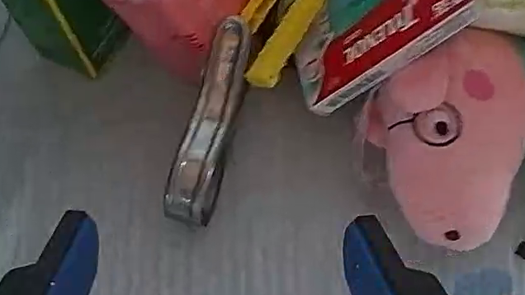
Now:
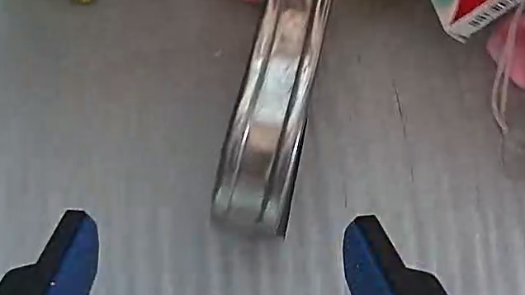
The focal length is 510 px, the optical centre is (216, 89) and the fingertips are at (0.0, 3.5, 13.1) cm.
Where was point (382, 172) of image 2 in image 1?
[276, 191]
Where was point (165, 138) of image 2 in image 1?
[138, 164]
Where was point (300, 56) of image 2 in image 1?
[218, 120]
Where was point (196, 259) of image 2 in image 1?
[153, 239]
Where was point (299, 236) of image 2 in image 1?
[218, 226]
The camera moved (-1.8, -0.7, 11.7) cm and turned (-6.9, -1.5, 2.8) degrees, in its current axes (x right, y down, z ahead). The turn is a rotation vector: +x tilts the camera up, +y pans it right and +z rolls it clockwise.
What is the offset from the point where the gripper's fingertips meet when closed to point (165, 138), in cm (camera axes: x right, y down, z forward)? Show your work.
In image 1: (138, 164)
Lens distortion: too large to triangulate
Depth ~ 19.5 cm
Right of the camera = (x - centre x) * depth / focal length = (165 - 216) * 19.5 / 510 = -1.9 cm
Down from the camera = (y - centre y) * depth / focal length = (138 - 89) * 19.5 / 510 = 1.9 cm
From the fingertips = (right, down, depth) - fingertips = (-1.9, 1.9, 19.5) - (0.0, 3.5, 13.1) = (-1.9, -1.6, 6.4) cm
Would closing now pinch that exact spot? no
